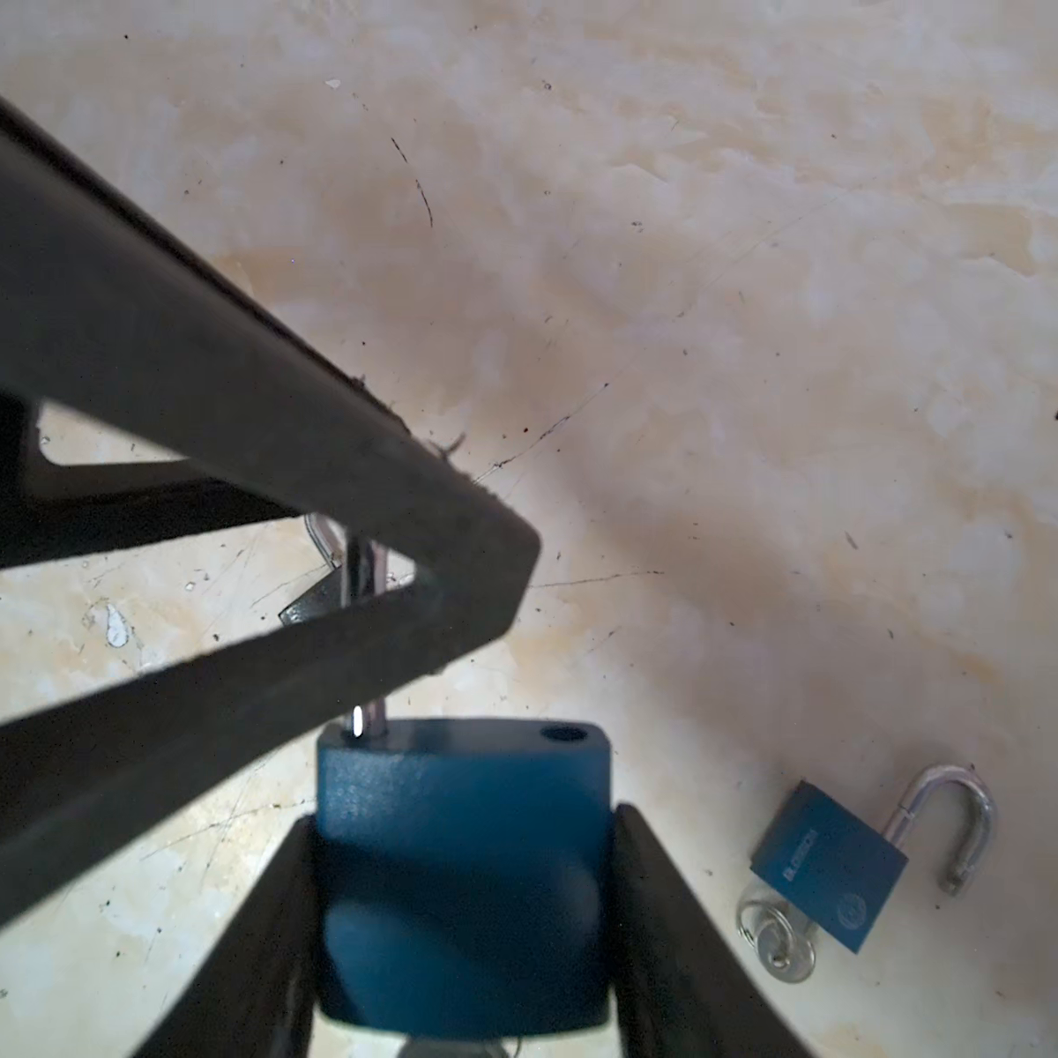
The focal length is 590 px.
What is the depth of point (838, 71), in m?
0.264
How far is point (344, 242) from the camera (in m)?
0.262
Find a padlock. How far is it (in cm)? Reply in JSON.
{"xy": [463, 821], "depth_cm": 8.2}
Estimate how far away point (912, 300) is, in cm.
24.2
